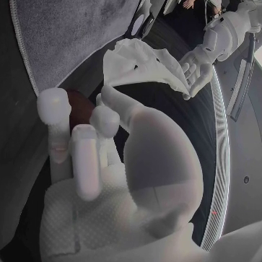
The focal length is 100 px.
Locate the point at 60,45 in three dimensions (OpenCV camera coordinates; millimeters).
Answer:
(-102, -98, 96)

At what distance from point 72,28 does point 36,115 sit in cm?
13.8

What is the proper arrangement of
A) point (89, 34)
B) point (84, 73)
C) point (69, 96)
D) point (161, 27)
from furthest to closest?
point (161, 27) > point (84, 73) > point (69, 96) > point (89, 34)

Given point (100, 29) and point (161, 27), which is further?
point (161, 27)

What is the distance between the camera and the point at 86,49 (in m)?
0.15

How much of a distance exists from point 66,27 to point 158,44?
73.08 inches

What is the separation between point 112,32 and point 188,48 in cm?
244.0

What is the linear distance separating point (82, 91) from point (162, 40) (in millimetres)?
1921

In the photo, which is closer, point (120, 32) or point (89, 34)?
point (89, 34)

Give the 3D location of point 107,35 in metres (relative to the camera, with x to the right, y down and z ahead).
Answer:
(-0.055, -0.183, 0.184)

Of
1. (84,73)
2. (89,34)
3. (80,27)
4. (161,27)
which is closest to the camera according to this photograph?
(80,27)

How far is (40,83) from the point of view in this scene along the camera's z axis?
0.10m

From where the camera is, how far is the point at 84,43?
140 millimetres

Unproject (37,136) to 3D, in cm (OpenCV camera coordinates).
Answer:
(-20.1, 1.6, 15.2)

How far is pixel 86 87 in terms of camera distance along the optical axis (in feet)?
0.87

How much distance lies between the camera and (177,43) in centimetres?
160.8

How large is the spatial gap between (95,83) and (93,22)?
200mm

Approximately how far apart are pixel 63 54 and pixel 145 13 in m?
0.36

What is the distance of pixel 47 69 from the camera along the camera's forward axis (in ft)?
0.32

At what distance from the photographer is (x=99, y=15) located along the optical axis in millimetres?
119

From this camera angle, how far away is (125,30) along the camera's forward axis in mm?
237

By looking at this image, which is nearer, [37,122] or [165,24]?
[37,122]

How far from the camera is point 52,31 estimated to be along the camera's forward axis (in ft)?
0.23
